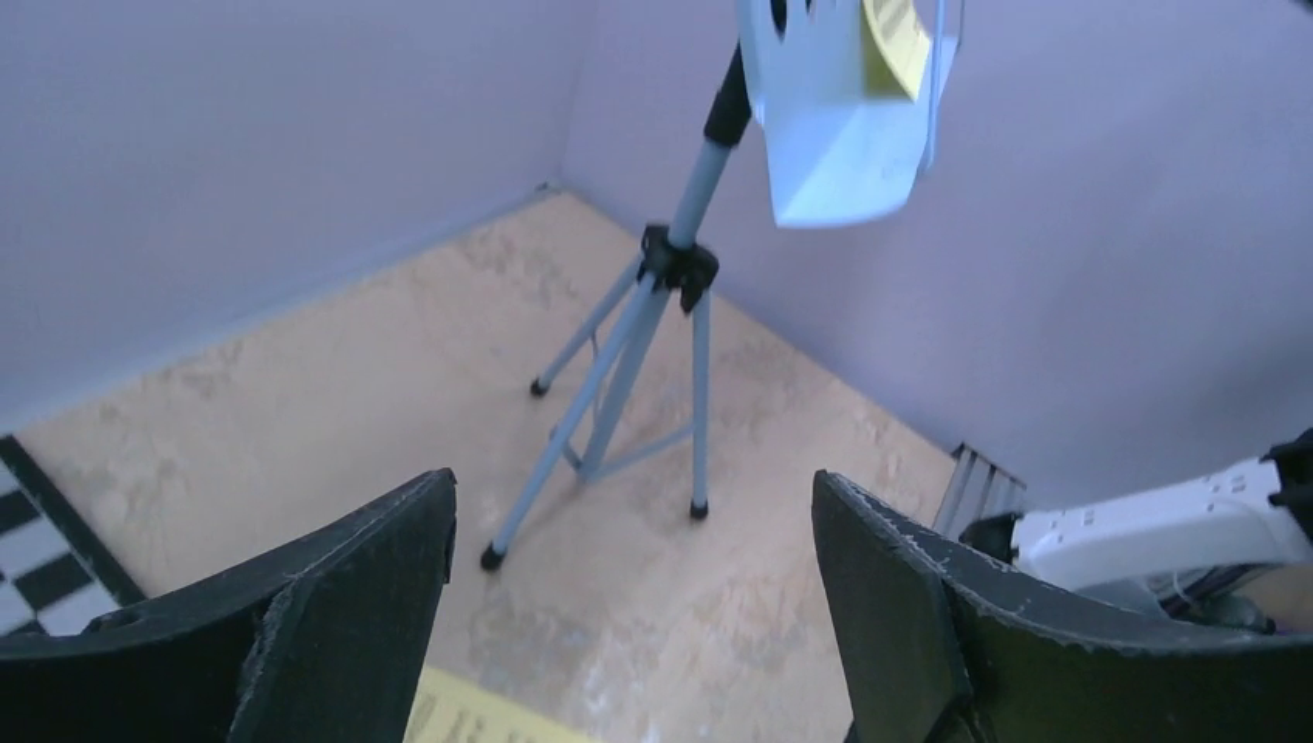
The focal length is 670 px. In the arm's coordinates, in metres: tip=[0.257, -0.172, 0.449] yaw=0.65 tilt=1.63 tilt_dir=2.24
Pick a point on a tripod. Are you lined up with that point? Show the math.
Tripod: at (651, 311)
Going straight down, the gripper lands: below the image
Gap right in the image ≈ 0.055 m
Gap up in the image ≈ 0.289 m
Image right, in the arm's axes = (cos(yaw), sin(yaw)) = (cos(0.65), sin(0.65)) = (0.796, 0.605)
Image up, in the arm's axes = (-sin(yaw), cos(yaw)) = (-0.605, 0.796)
Move = gap right × image right + gap up × image up = 0.055 × (0.796, 0.605) + 0.289 × (-0.605, 0.796) = (-0.131, 0.263) m
New position = tip + move = (0.257, -0.172) + (-0.131, 0.263) = (0.126, 0.091) m
Distance to move = √((-0.131)² + 0.263²) = 0.294 m
Lined up (within 0.02 m)? 0.294 ≥ 0.02, so no
